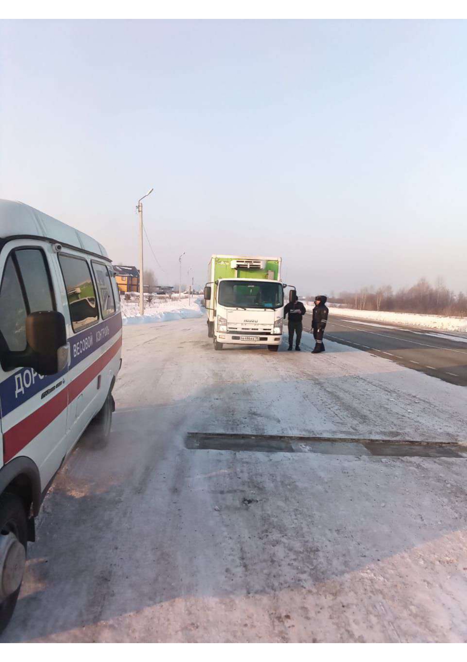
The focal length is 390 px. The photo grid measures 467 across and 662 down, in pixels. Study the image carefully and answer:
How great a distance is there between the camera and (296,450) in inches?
185

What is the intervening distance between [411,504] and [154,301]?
172ft

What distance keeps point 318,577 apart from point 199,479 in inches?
63.1

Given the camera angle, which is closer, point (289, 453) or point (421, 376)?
point (289, 453)

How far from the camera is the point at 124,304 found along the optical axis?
43188 millimetres

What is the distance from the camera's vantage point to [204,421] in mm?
5680

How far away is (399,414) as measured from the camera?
6273 millimetres

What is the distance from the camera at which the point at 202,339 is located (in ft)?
52.0

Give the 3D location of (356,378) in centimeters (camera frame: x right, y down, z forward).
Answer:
(287, 110, 898)

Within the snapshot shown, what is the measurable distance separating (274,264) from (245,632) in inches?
465

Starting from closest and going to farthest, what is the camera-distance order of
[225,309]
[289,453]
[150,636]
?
[150,636], [289,453], [225,309]

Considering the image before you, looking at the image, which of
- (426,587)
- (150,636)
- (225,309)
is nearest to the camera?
(150,636)

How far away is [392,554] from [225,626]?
4.60 ft

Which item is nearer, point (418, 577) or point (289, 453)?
point (418, 577)

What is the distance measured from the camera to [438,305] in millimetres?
76188

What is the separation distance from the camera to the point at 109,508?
3385 millimetres

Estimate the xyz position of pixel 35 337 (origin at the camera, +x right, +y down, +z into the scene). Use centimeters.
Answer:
(-107, 4, 209)

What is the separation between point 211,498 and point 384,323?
113 ft

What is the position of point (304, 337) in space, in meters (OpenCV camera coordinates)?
(3.32, 0.30, 18.03)

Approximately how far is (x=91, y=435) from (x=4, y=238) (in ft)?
10.4

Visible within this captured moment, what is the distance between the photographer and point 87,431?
15.6 feet

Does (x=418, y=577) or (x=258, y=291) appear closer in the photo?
(x=418, y=577)

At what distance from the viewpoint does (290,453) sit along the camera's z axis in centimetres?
460
